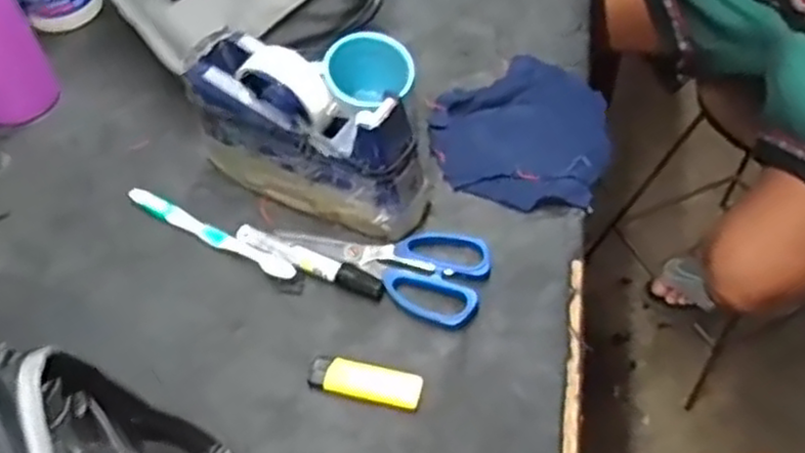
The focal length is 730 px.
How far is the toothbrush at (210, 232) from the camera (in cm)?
61.1
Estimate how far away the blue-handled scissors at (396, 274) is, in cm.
59.6
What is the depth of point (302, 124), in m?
0.57
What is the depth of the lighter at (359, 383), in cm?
53.0
